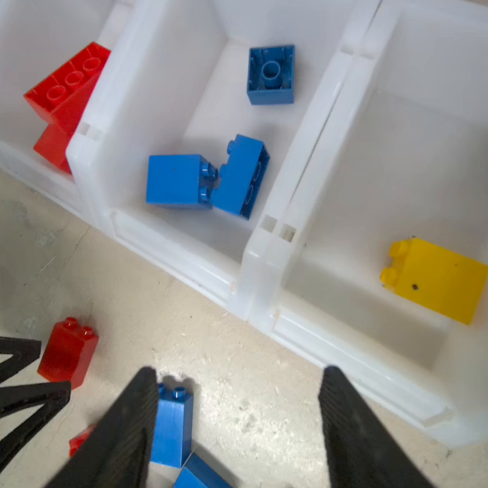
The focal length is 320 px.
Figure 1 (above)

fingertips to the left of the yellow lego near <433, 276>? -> Yes.
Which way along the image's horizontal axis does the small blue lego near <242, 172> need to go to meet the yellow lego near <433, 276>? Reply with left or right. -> Right.
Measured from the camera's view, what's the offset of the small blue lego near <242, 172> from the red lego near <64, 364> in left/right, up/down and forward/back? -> Right by 5.3 in, up by 5.2 in, back by 1.4 in.
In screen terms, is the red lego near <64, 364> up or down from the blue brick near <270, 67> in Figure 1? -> Down.
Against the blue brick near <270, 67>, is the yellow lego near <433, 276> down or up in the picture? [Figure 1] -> Down.
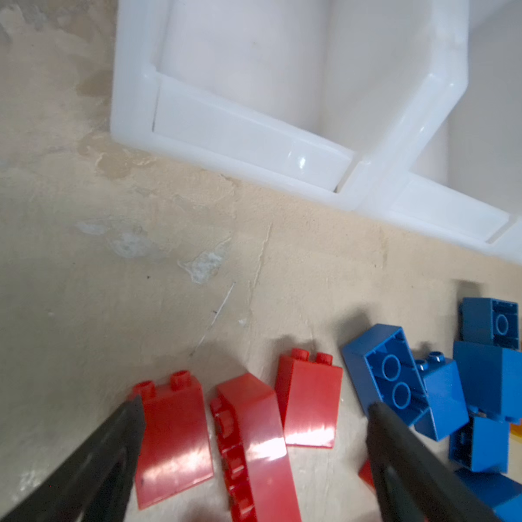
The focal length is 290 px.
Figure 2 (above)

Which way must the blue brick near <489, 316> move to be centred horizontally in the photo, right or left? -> Left.
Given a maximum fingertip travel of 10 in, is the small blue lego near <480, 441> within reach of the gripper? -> Yes.
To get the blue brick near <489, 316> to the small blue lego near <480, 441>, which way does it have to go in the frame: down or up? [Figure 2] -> Down.
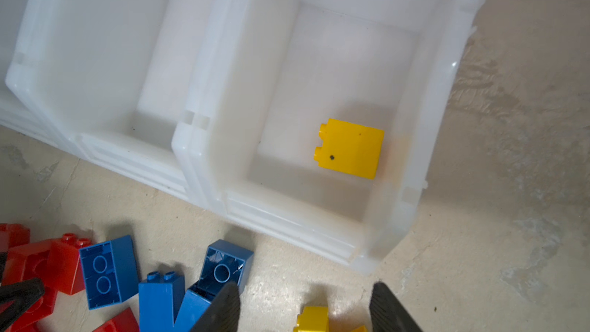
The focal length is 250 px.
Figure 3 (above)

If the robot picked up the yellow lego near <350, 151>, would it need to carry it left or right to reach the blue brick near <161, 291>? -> Left.
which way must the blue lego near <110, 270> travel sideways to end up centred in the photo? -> Right.
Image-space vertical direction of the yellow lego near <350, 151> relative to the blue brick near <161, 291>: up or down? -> Up.
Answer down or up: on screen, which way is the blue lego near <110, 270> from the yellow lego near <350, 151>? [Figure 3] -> Down.
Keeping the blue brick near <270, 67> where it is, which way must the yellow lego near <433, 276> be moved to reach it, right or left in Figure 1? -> Left.
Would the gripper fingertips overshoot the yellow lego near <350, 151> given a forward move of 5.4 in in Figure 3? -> Yes.
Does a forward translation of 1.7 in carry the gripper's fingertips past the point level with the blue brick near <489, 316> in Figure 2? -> No.
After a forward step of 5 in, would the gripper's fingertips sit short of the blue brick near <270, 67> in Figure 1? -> Yes.
